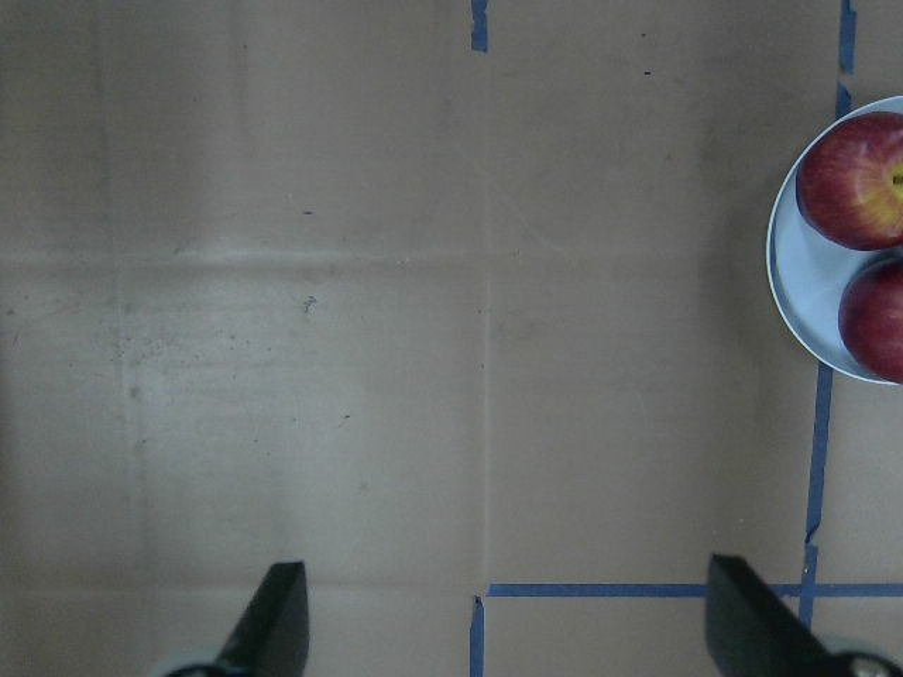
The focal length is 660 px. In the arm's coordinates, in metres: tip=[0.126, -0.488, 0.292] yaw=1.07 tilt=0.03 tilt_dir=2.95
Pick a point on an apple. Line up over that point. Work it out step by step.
Apple: pixel (851, 172)
Where the gripper would land: (480, 394)
Error right in the picture ≈ 0.205 m
Error up in the picture ≈ 0.130 m
Picture right, in the arm's axes = (cos(yaw), sin(yaw)) = (cos(1.07), sin(1.07)) = (0.480, 0.877)
Picture up, in the arm's axes = (-sin(yaw), cos(yaw)) = (-0.877, 0.480)
Move = error right * picture right + error up * picture up = 0.205 * (0.480, 0.877) + 0.130 * (-0.877, 0.480) = (-0.016, 0.242) m
Target = tip + move = (0.126, -0.488) + (-0.016, 0.242) = (0.110, -0.246) m
Distance to move = sqrt((-0.016)^2 + 0.242^2) = 0.243 m
Lined up before moving (within 0.02 m)? 0.243 >= 0.02, so no
